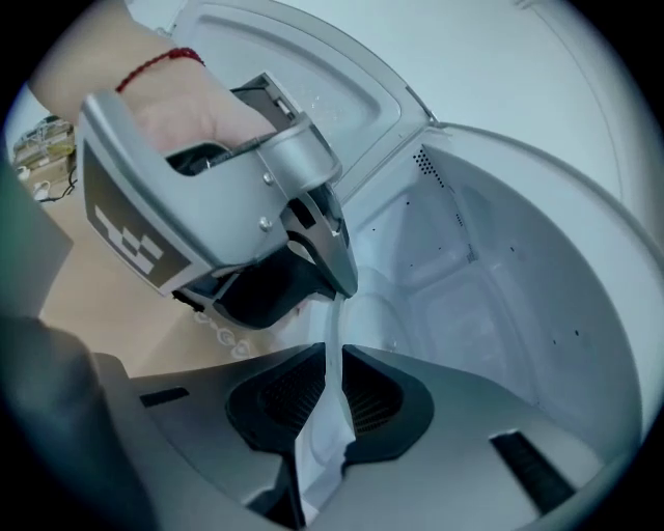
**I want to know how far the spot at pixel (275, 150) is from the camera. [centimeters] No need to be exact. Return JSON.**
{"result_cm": 7}

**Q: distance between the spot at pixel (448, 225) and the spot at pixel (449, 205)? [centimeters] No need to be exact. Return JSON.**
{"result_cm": 4}

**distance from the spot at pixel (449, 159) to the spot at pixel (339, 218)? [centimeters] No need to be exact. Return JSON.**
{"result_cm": 11}

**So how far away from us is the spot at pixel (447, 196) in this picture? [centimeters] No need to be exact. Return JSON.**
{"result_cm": 17}

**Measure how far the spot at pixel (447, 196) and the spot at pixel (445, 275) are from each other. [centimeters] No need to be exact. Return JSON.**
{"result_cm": 19}

